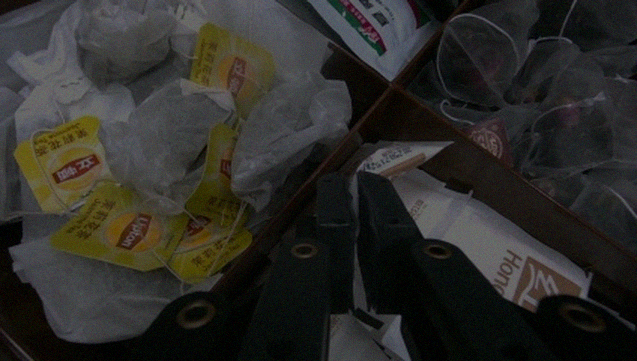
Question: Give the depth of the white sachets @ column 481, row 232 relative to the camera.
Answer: 4.8 inches

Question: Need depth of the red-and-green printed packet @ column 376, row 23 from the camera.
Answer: 5.1 inches

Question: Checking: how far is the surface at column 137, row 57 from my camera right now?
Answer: 4.5 inches

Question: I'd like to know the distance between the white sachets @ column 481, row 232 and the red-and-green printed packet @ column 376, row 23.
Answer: 3.6 inches

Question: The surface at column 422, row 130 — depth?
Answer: 4.7 inches

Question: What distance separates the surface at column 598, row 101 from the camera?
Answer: 4.7 inches

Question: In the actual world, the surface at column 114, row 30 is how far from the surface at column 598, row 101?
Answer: 6.7 inches

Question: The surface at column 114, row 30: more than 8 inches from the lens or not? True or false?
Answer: false

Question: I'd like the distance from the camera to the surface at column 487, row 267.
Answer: 4.6 inches

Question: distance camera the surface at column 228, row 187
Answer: 4.3 inches

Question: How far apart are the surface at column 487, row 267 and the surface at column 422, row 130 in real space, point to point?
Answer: 2.1 inches

